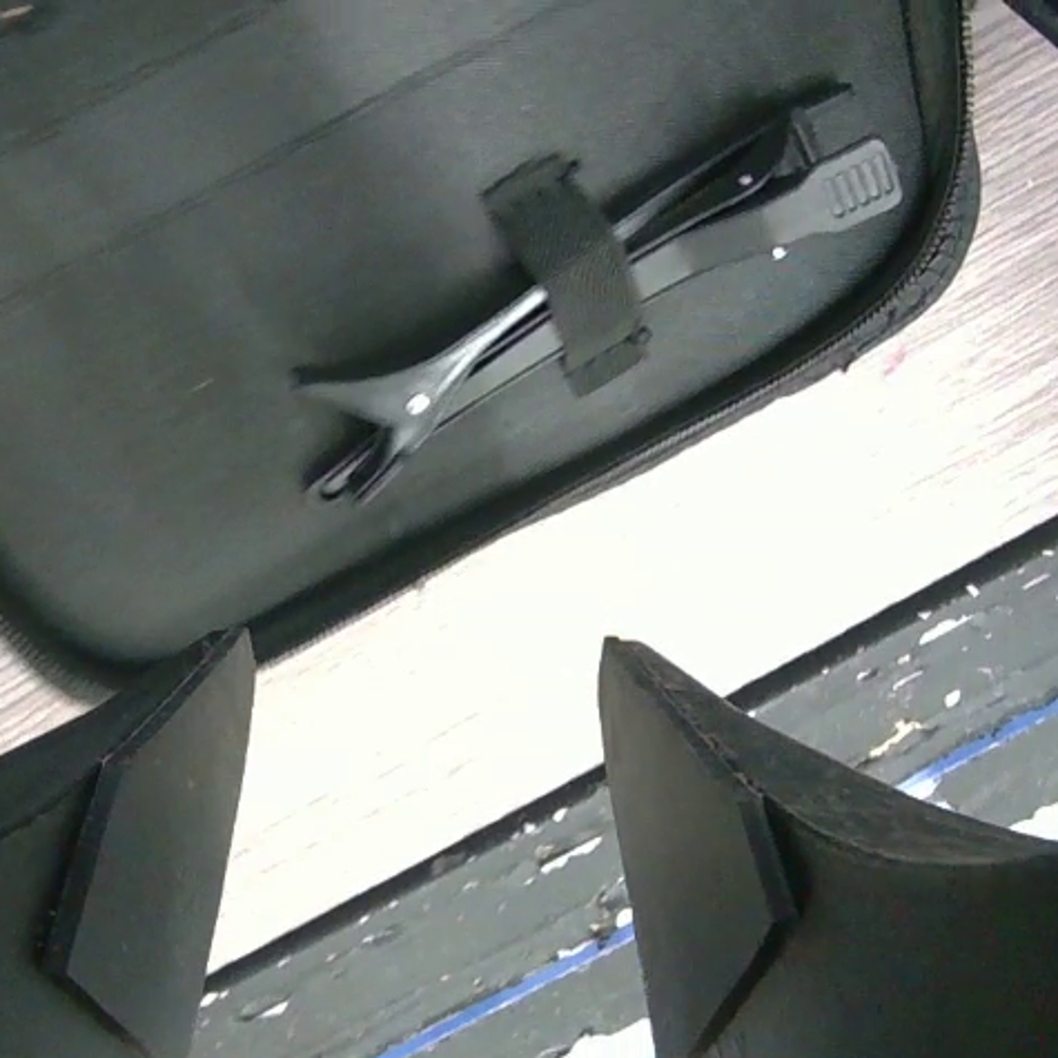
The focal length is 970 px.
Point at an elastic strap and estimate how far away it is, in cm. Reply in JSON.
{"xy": [571, 268], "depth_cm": 17.9}
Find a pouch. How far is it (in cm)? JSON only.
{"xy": [52, 268], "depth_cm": 16.6}
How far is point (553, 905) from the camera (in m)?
0.282
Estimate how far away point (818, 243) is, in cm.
19.1
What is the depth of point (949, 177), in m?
0.188
